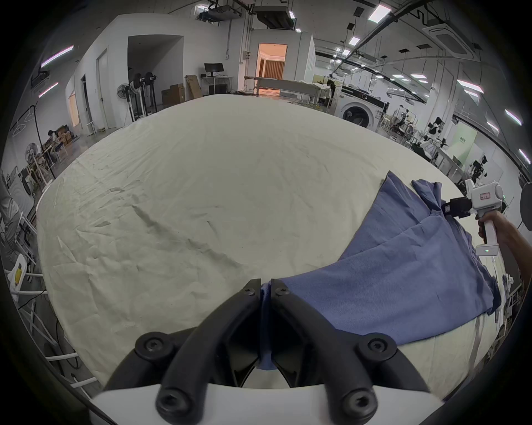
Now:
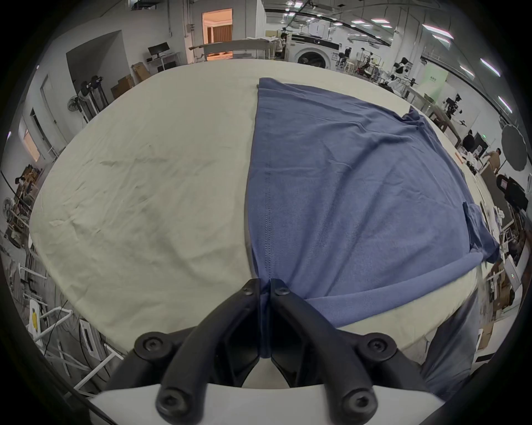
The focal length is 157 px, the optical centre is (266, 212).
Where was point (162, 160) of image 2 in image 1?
[228, 260]
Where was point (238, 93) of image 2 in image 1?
[311, 165]
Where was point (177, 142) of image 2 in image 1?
[248, 235]
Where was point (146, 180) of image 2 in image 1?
[207, 287]
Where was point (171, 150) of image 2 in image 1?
[241, 247]
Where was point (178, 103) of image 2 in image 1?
[241, 155]
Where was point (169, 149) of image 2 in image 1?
[238, 245]
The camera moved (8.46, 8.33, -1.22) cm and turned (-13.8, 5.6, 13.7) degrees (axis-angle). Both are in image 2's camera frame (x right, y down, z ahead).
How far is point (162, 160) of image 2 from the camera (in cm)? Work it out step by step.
Match in image 1: (228, 260)
Lens distortion: too large to triangulate
Depth by eye ≈ 15.6 cm
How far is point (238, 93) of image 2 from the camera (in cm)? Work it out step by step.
Match in image 1: (311, 165)
Lens distortion: too large to triangulate
Depth by eye ≈ 26.0 cm
